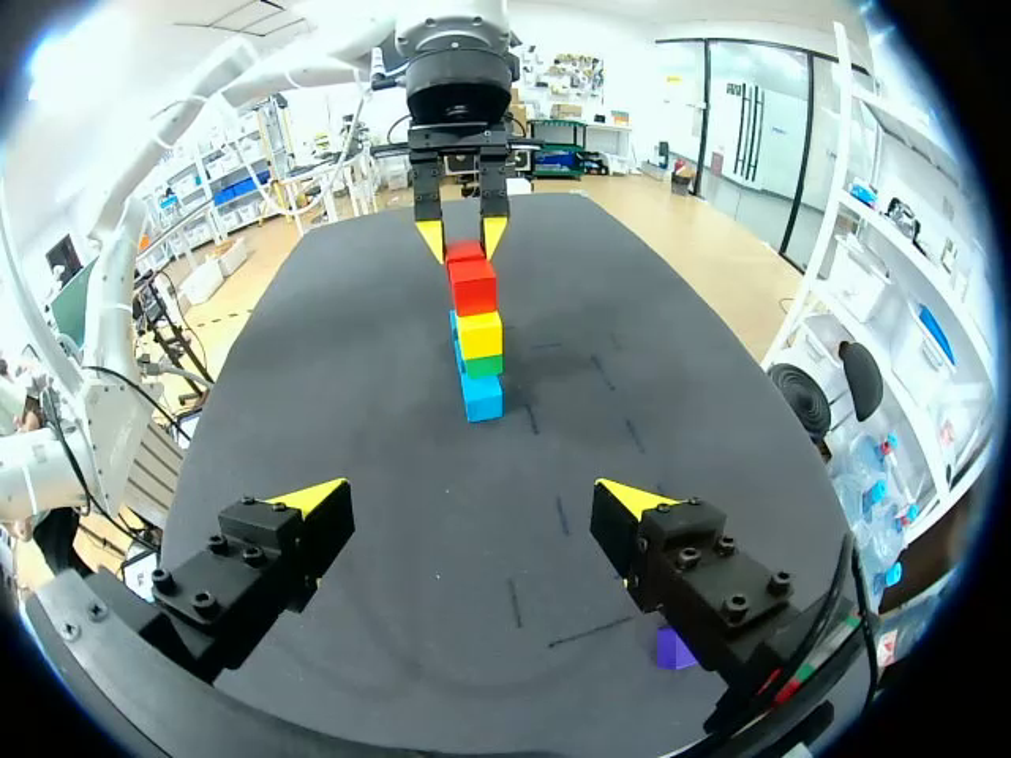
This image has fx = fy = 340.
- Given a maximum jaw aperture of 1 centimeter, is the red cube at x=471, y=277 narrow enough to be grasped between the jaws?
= No
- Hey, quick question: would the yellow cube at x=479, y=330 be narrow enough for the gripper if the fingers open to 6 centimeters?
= Yes
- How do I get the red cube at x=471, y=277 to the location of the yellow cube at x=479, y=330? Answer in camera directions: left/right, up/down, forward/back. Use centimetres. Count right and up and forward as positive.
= (+0.5, -3.6, +1.3)
